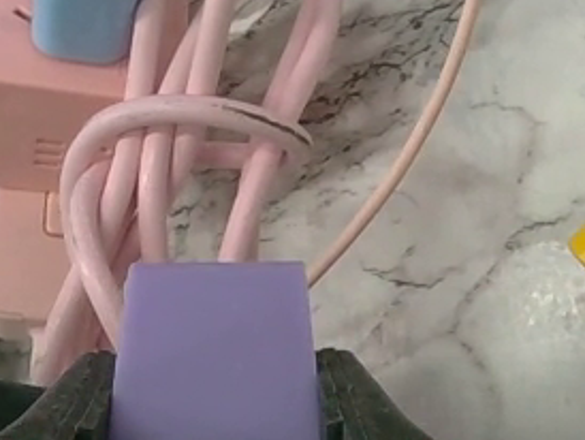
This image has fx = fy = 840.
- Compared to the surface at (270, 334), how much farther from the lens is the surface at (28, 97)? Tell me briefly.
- Roughly 98 mm.
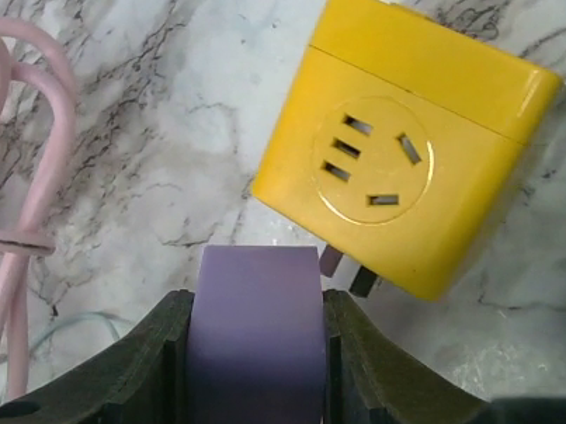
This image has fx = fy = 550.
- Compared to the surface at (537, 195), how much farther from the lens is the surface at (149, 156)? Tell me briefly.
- Roughly 77 mm.
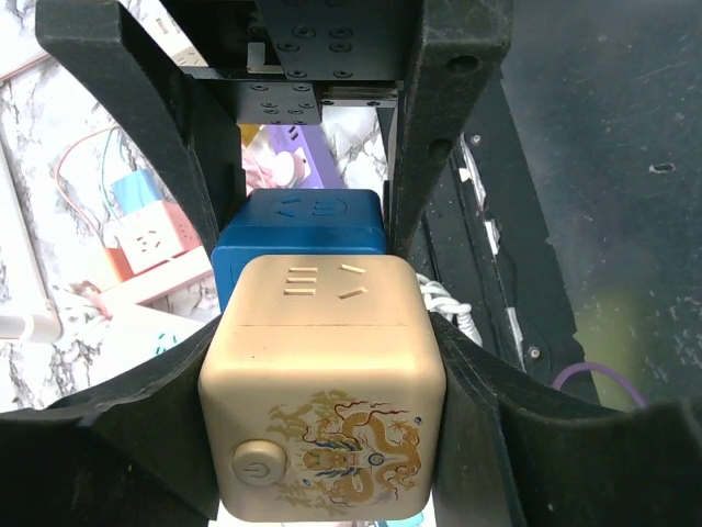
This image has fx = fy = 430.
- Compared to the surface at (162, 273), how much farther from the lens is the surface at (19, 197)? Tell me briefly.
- Roughly 98 mm.
